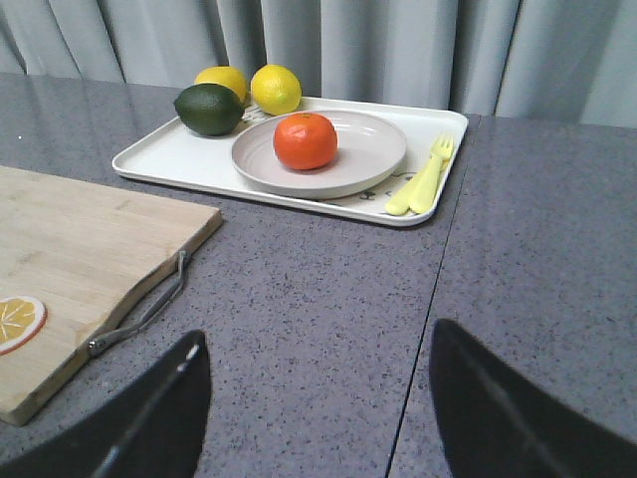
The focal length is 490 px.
- Is the glossy red-orange orange to your left, gripper-wise?
a. No b. Yes
- b
- The glossy red-orange orange: how far in front of the fingers, along the direction the hand points?
a. 31.4 inches b. 16.4 inches
- b
